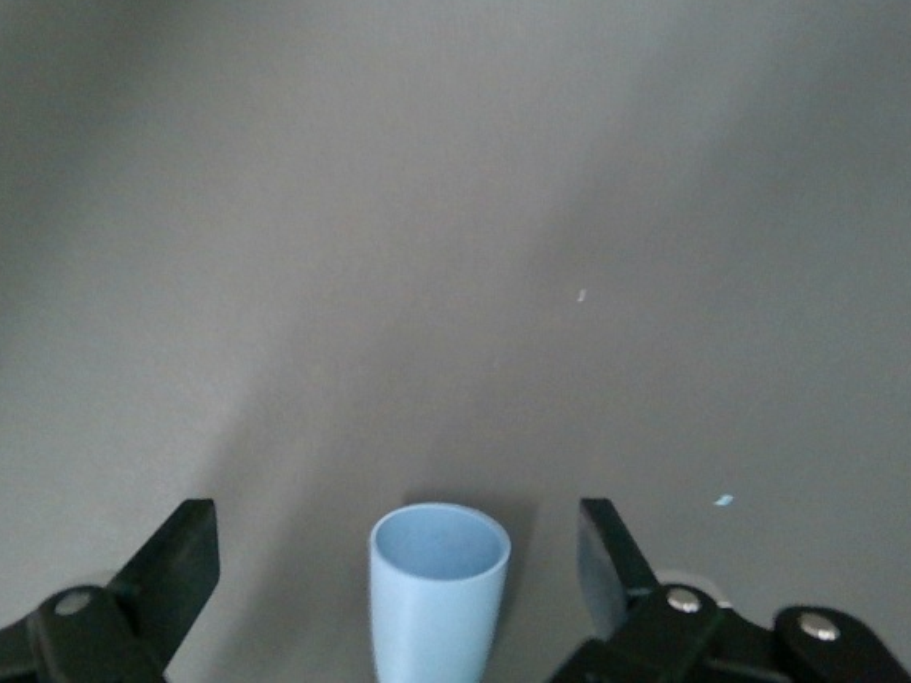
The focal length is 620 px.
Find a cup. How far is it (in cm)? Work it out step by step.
Pixel: (438, 596)
Opposite edges: (368, 592), (504, 592)
Size in pixels = 504 - 368 = 136 px
True size ≈ 7.4 cm
Distance = focal length * true size / size in pixels = 620 * 7.4 / 136 = 33.7 cm
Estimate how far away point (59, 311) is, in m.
0.39
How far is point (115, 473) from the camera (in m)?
0.39
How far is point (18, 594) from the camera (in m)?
0.41
